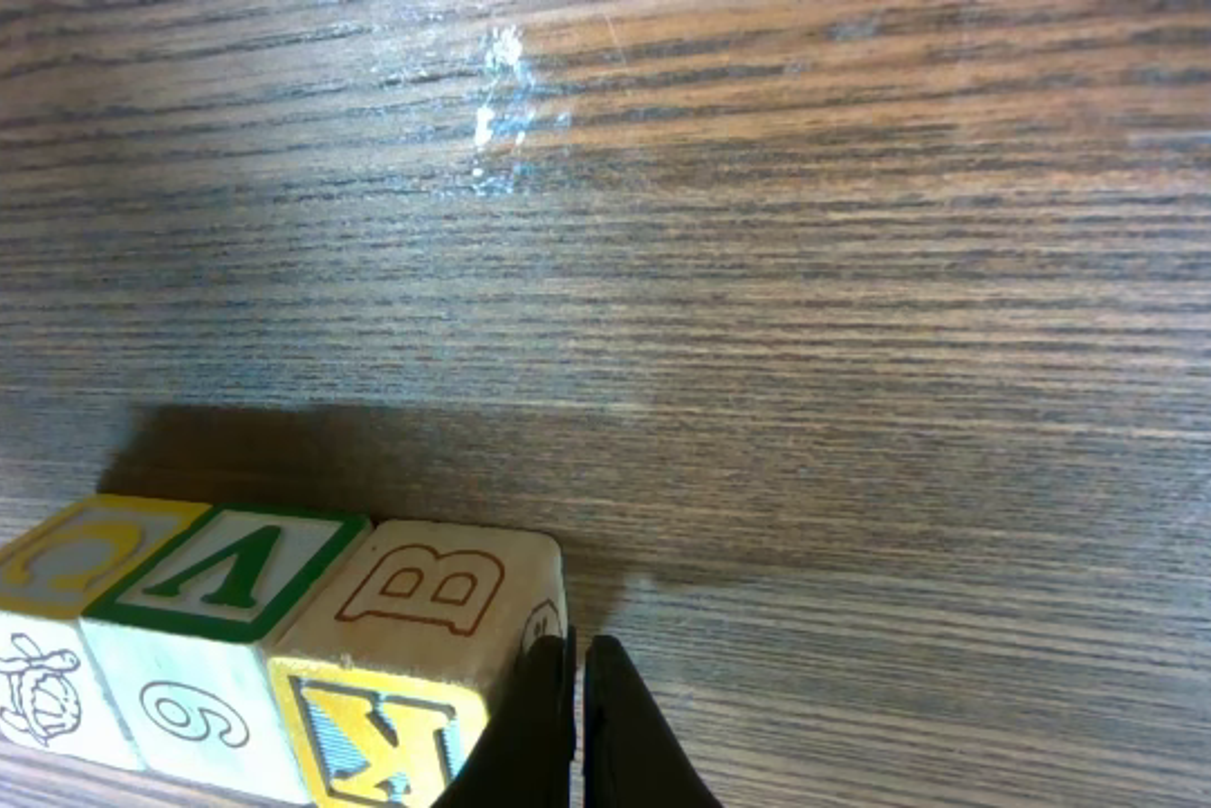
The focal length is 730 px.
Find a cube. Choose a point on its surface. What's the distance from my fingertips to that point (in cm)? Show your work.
Where the fingertips would meet: pixel (577, 669), depth ≈ 9.5 cm
Cube: pixel (10, 604), depth ≈ 10.2 cm
Forward = object depth - fingertip depth = 10.2 - 9.5 = 0.7 cm
Right of the fingertips ≈ -8.1 cm
Down from the fingertips ≈ -0.6 cm
Distance = √(forward² + right² + down²) = √(0.7² + (-8.1)² + (-0.6)²) = 8.2 cm
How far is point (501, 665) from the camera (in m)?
0.086
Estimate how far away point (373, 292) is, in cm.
9.8
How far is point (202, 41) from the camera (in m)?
0.089
